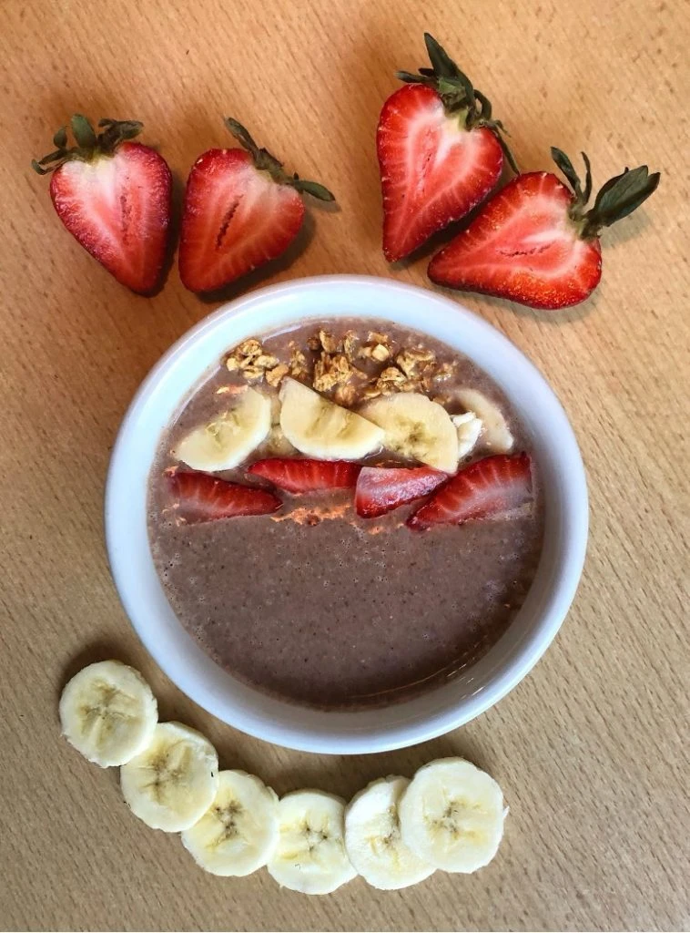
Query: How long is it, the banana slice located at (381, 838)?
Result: 3.4 centimetres
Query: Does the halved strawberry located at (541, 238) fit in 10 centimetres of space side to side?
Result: yes
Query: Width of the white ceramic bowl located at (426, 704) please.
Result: 13.6 centimetres
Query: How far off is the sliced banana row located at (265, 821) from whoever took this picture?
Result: 37.0 centimetres
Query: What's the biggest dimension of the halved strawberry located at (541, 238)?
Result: 7.1 centimetres
